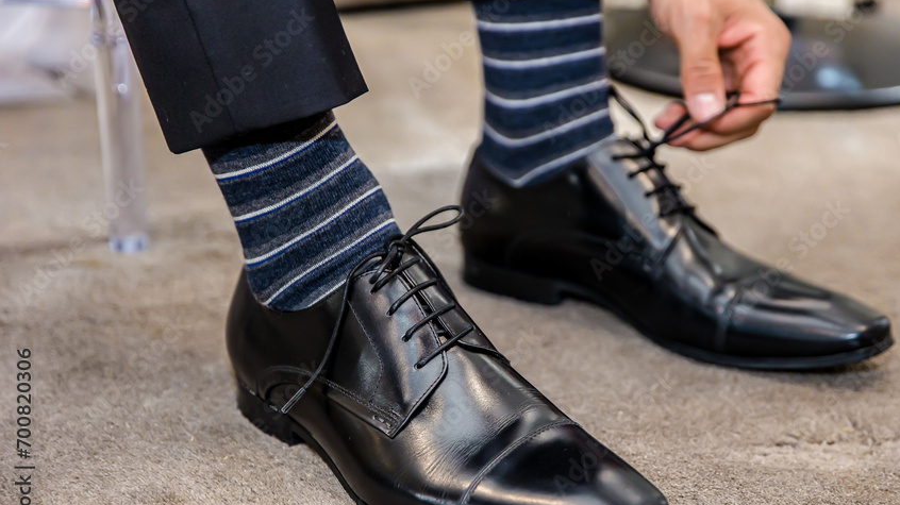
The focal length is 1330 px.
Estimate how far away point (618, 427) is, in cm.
82.6
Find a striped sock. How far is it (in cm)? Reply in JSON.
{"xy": [542, 83], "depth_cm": 94.7}
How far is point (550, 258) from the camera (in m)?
0.978
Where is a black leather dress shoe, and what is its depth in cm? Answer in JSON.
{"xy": [435, 420], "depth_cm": 72.0}
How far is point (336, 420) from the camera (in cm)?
74.8
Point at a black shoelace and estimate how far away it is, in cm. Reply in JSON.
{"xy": [381, 280], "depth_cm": 74.3}
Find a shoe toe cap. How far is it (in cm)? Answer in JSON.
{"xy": [564, 499], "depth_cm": 68.1}
